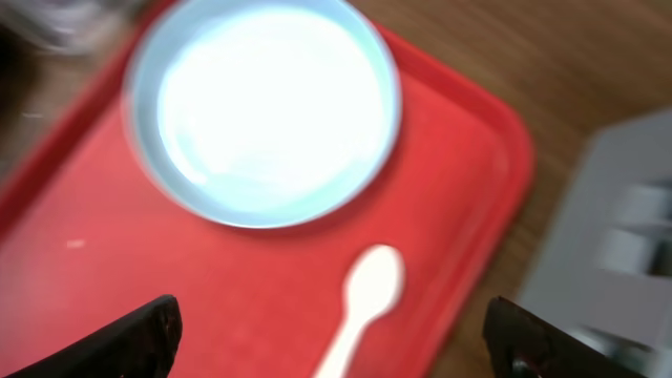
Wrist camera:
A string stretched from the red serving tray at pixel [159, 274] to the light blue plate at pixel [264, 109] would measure 137 millimeters.
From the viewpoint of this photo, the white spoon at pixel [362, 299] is 230 millimeters away.
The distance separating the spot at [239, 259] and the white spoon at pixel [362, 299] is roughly 89 millimeters.
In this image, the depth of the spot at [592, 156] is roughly 252 millimeters.
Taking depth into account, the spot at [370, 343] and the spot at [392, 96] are 172 millimeters apart.
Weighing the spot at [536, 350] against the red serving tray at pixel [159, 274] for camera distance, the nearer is the spot at [536, 350].
